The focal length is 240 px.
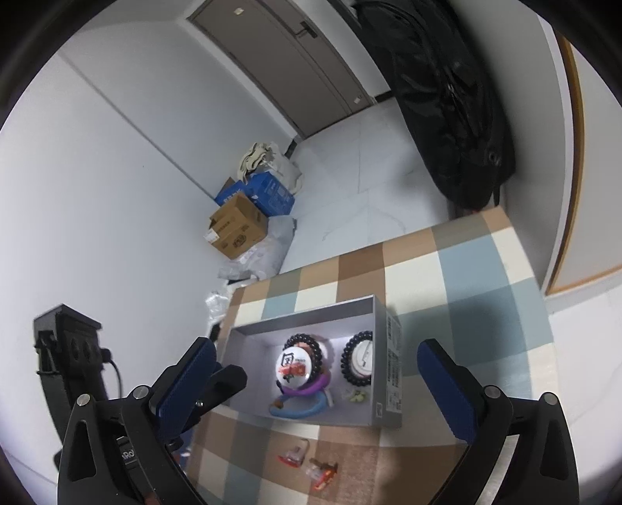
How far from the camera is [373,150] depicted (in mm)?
1353

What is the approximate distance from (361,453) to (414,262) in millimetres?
196

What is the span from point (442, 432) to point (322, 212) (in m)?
1.18

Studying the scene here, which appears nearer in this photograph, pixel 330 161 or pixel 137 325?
pixel 137 325

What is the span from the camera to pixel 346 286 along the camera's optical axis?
280 mm

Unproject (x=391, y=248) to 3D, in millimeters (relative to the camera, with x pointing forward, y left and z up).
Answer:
(272, -94, 6)

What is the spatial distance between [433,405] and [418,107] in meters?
0.36

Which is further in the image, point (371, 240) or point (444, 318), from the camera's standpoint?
point (371, 240)

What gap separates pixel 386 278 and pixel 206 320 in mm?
1070

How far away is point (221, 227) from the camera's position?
3.644 ft

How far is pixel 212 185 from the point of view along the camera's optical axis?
134.9cm

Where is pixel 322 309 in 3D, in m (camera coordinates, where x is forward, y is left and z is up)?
(0.198, -0.009, -0.048)

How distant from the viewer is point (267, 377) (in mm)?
261

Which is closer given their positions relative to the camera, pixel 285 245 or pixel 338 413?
pixel 338 413

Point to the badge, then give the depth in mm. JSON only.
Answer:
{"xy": [295, 366], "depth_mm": 210}

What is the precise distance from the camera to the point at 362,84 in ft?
5.94

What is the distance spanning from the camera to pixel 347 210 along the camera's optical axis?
1128 mm

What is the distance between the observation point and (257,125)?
1.91 meters
